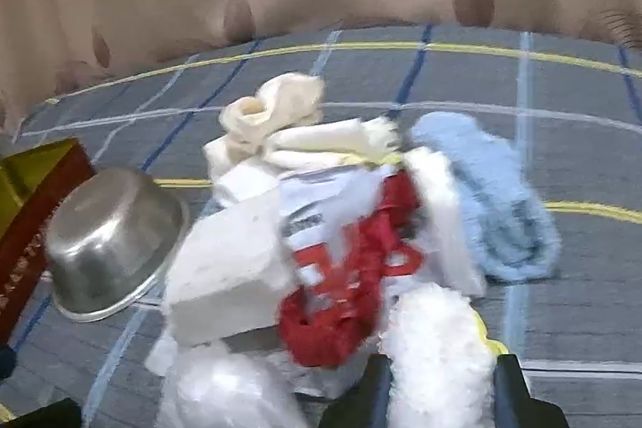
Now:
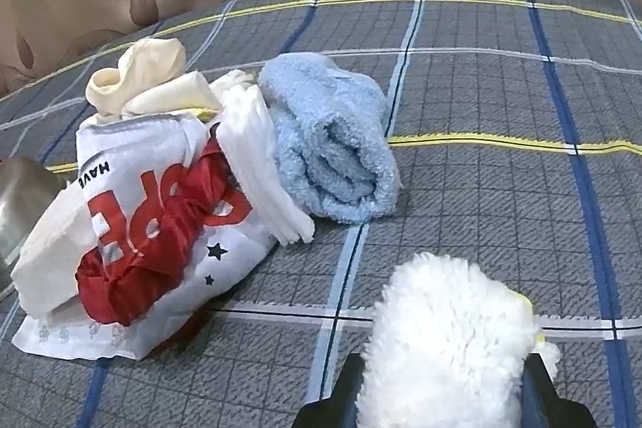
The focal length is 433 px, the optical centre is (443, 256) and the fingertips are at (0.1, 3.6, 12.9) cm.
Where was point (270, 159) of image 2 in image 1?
[461, 224]
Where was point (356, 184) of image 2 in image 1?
[521, 249]
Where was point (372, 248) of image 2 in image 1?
[533, 306]
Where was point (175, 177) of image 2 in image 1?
[364, 229]
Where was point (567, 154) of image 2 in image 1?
out of view
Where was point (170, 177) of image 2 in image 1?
[361, 229]
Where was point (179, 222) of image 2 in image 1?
[373, 274]
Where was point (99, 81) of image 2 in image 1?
[242, 108]
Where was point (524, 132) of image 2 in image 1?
[639, 206]
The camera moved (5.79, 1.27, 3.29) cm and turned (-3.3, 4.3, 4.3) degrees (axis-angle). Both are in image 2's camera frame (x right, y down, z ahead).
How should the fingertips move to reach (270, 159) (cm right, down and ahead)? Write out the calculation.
In image 1: (461, 224)
Lens distortion: too large to triangulate
Depth by eye ≈ 15.0 cm
Right of the camera ≈ -6.5 cm
Down from the camera ≈ -3.7 cm
From the fingertips = (right, down, depth) - fingertips = (-6.5, -3.7, 15.0) - (0.1, 3.6, 12.9) = (-6.6, -7.3, 2.1) cm
If I closed now, would that point be between the fingertips? no
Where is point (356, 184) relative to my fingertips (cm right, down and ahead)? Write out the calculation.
In image 1: (521, 249)
Lens distortion: small
With the camera's turn undone = (521, 249) rotated by (3.3, -4.3, -4.3) degrees = (486, 220)
Parallax in x = 486 - 356 = 130 px
Pixels from centre = 486 - 443 = 43 px
Depth = (focal length × move right - pixels from centre × move ahead) / parallax = (433 × 5.79 - 43 × 3.29) / 130 = (2507.07 - 141.47) / 130 = 2365.6 / 130 = 18.2 cm
Right of the camera = (x - centre x) × depth / focal length = (356 - 443) × 18.2 / 433 = -3.7 cm
Down from the camera = (y - centre y) × depth / focal length = (184 - 256) × 18.2 / 433 = -3.0 cm
From the fingertips = (right, down, depth) - fingertips = (-3.7, -3.0, 18.2) - (0.1, 3.6, 12.9) = (-3.8, -6.6, 5.3) cm
If I closed now, would that point be between the fingertips? no
